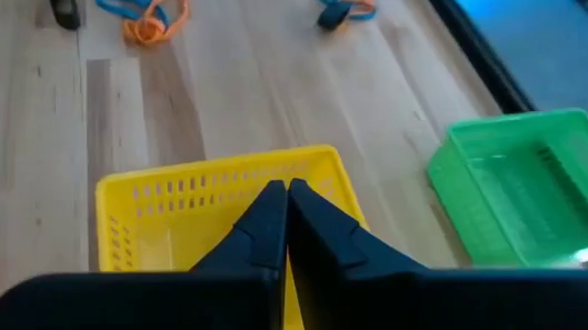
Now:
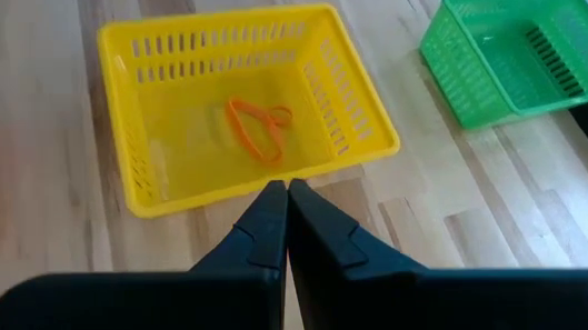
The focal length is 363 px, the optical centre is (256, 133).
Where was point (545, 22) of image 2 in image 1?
[555, 144]
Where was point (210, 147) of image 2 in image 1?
hidden
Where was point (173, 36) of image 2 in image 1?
[174, 181]
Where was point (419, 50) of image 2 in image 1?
[426, 171]
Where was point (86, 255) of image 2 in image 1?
out of view
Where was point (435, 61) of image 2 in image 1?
[441, 188]
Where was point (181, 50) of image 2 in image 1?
[181, 190]
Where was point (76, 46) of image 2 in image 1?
[80, 172]
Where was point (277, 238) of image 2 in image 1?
on the gripper
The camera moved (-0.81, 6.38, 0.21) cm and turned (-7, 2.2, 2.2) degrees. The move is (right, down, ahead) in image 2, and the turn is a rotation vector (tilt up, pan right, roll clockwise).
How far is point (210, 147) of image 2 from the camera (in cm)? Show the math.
Same point in image 1: hidden, so can't triangulate
Estimated depth ≈ 24.2 cm
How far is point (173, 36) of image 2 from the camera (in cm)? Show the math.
Same point in image 1: (174, 181)
Lens distortion: small
Without the rotation = (174, 181) rotated by (7, -2.2, -2.2) degrees = (161, 140)
Parallax in y = 140 − 36 = 104 px
Pixels from centre = 140 − 133 = 7 px
Depth = (focal length × move down − pixels from centre × move ahead) ÷ parallax = (363 × 6.38 − 7 × 0.21) ÷ 104 = (2315.94 − 1.47) ÷ 104 = 2314.47 ÷ 104 = 22.3 cm
